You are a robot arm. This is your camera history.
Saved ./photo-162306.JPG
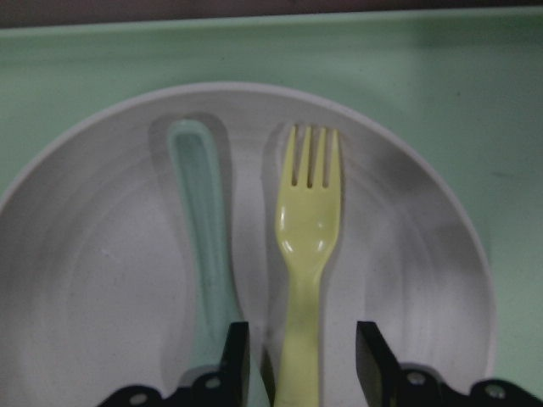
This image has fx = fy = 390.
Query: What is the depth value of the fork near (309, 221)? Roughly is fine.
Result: 155 mm
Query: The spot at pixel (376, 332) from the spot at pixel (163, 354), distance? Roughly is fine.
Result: 92 mm
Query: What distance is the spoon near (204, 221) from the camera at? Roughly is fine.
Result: 159 mm
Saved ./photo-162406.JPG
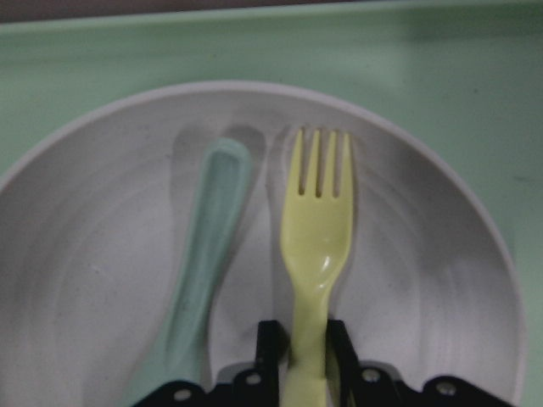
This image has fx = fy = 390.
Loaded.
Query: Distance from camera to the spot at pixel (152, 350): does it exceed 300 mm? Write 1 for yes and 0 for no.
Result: 0
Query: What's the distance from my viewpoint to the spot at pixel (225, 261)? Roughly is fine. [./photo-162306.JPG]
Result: 163 mm
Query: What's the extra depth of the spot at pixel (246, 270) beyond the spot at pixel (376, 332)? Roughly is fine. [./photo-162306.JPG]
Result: 22 mm
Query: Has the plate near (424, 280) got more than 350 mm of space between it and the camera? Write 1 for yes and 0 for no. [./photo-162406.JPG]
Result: 0
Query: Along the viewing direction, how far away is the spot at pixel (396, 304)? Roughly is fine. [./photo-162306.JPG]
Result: 169 mm
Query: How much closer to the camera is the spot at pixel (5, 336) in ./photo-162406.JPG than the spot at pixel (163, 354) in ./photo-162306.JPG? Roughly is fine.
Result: 29 mm
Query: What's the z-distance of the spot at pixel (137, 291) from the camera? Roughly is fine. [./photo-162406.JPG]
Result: 150 mm
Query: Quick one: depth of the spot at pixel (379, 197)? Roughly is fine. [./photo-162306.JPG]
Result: 158 mm
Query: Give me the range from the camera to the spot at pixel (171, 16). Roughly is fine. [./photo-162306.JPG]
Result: 150 mm
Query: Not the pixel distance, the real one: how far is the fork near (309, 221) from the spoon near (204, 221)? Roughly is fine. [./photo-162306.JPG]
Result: 42 mm
